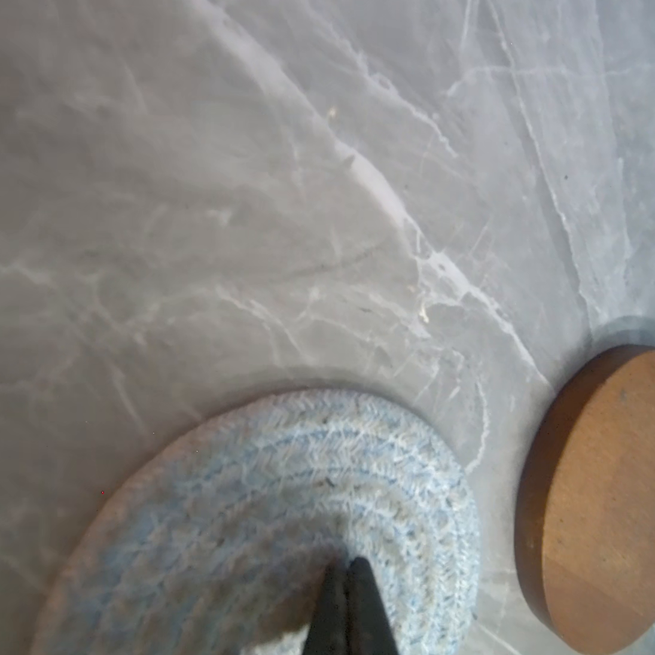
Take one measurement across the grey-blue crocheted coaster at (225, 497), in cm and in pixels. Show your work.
True span ≈ 10.1 cm
Edges: (73, 553), (478, 553)
Apparent span = 478 - 73 = 405 px
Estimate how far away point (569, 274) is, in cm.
13.2
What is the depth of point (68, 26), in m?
0.067
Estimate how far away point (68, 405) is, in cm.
7.4
